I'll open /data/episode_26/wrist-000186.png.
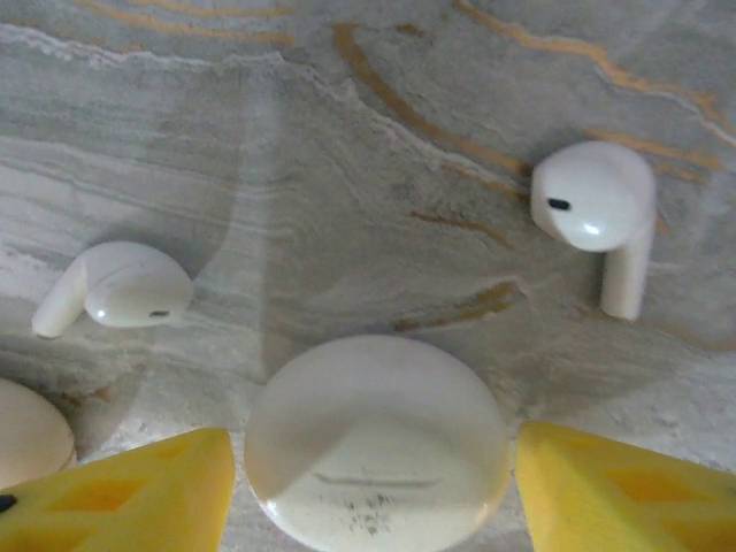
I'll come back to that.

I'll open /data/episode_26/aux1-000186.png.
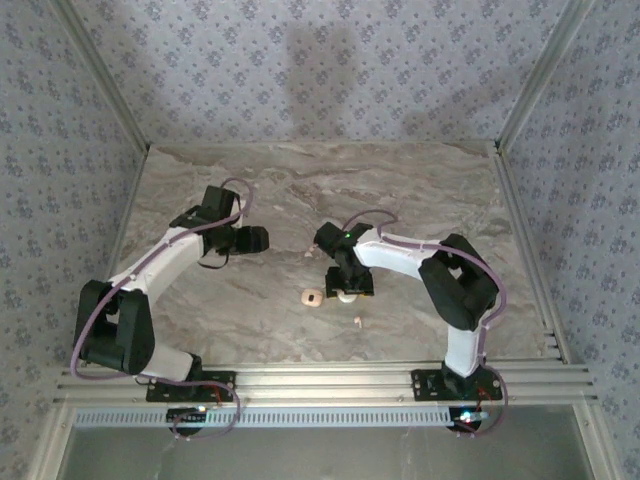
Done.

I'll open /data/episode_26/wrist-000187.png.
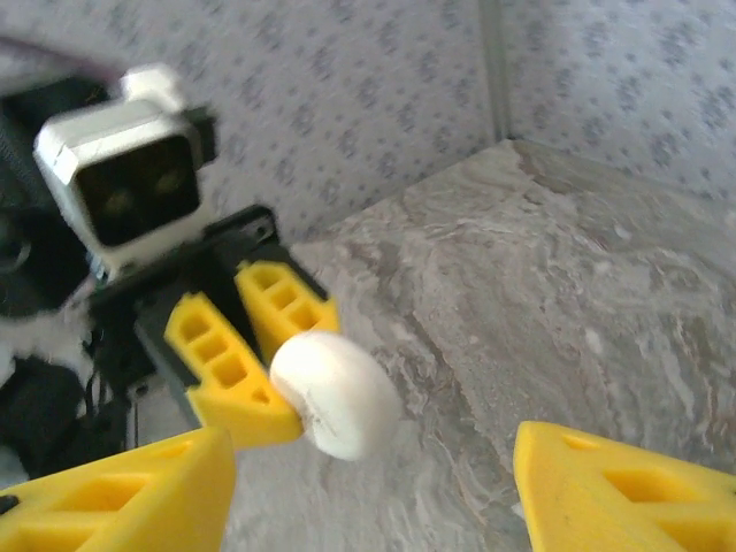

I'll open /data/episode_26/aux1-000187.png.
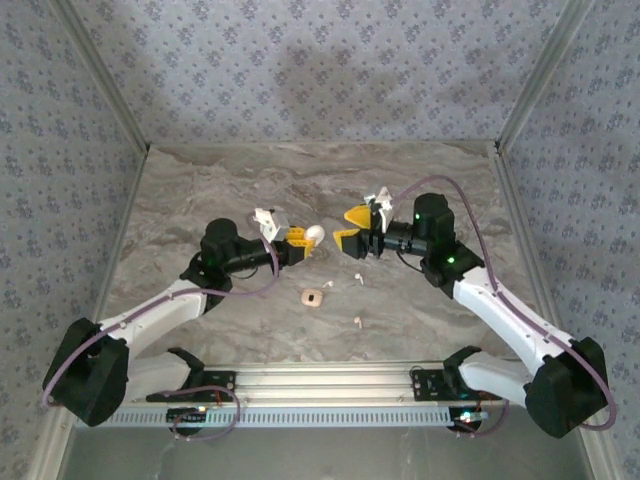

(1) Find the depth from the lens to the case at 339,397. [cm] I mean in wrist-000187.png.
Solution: 13.6 cm
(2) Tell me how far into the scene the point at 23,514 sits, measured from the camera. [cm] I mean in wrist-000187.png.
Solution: 6.1 cm
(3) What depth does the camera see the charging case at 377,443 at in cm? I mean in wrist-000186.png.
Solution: 7.4 cm
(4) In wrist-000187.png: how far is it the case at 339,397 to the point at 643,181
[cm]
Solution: 62.5 cm
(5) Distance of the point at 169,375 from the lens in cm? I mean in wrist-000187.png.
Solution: 15.5 cm
